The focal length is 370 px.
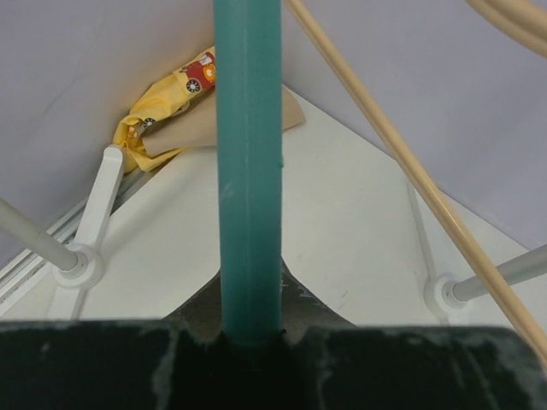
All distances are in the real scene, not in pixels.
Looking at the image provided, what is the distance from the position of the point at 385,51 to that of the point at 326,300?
338mm

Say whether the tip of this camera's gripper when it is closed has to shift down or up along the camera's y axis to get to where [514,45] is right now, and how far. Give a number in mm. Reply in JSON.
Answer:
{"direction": "up", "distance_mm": 185}

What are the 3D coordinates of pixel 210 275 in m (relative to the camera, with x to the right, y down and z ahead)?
(-0.086, 0.096, 0.503)

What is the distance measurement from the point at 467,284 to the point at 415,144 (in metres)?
0.218

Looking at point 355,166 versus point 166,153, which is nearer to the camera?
point 166,153

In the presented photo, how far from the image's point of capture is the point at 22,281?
496mm

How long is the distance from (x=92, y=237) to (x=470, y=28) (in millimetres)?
518

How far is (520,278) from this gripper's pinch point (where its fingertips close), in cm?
34.3

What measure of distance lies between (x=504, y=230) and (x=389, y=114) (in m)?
0.250

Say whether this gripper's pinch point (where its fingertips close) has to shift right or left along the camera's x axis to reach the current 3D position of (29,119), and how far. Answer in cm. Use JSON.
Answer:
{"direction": "left", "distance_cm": 27.3}

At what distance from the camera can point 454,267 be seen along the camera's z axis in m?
0.526

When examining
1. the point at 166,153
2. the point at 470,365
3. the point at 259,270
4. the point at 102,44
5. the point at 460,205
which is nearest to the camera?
the point at 470,365

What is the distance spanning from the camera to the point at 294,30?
54.7cm

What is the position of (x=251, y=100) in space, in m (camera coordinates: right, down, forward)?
(-0.004, -0.017, 0.062)

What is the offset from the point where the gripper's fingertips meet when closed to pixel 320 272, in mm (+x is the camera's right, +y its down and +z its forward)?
(73, 76, 371)

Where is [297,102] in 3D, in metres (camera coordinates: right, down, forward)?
(0.040, -0.170, 0.619)

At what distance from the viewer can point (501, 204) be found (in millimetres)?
545

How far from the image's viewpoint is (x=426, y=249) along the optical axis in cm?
54.3

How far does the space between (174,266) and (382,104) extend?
37.9cm

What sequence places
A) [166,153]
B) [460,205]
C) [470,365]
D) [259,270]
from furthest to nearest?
[460,205], [166,153], [259,270], [470,365]

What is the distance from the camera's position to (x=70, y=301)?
1.478 ft

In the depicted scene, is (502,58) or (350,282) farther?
(350,282)

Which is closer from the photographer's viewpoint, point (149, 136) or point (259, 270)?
point (259, 270)

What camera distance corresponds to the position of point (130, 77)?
50.2 cm

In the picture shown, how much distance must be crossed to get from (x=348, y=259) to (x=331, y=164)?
0.515 feet

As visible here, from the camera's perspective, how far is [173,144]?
1.759ft

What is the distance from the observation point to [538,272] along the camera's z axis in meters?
0.351
